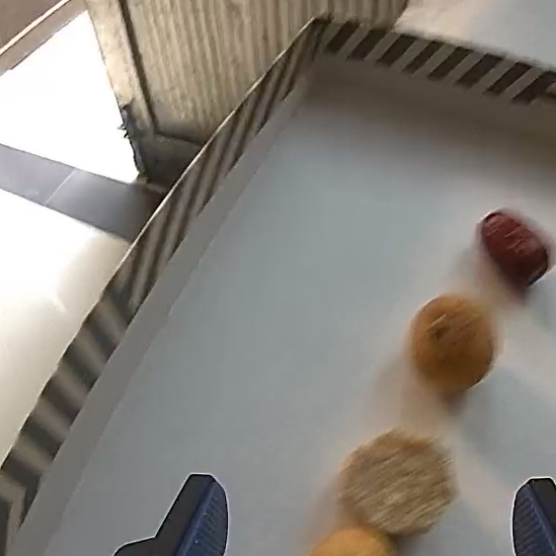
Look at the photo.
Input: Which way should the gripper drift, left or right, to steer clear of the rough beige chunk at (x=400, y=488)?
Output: left
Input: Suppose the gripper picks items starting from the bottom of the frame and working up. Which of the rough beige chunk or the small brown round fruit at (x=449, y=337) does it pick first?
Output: the rough beige chunk
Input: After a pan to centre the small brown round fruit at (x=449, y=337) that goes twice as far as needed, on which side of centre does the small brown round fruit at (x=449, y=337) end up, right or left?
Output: left
